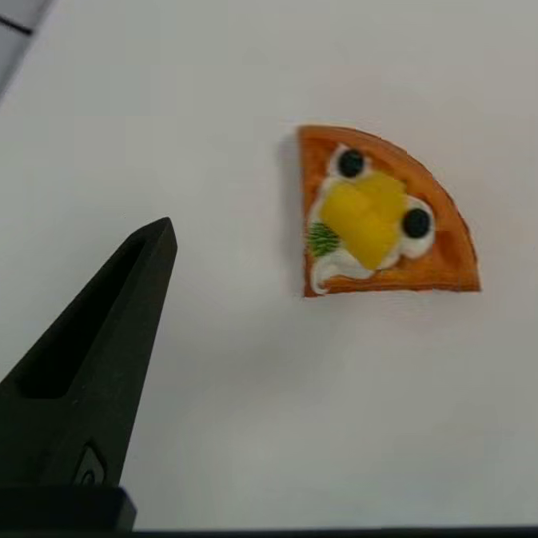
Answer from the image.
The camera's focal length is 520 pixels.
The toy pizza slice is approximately three inches in width.
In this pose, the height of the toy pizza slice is two inches.
